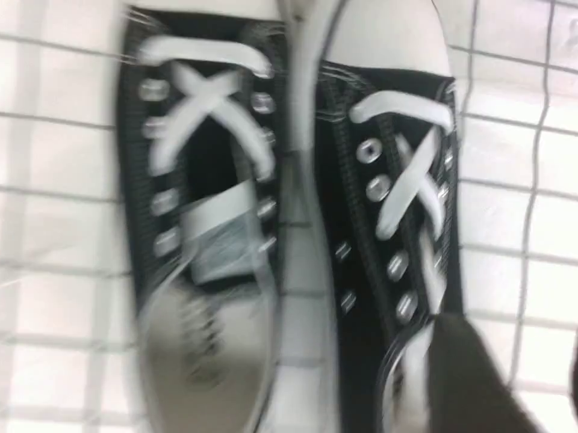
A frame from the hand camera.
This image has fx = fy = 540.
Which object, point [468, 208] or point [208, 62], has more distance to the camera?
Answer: point [468, 208]
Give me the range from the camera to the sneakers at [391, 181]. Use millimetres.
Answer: approx. 228 mm
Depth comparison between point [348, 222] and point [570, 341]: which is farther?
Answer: point [570, 341]
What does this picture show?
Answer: A pair of black sneakers with white laces and white toes, seen from above on a white surface with a dark grid pattern.
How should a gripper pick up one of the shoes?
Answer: Grip it firmly by the side edge of the opening and lift slowly, keeping clear of the laces.
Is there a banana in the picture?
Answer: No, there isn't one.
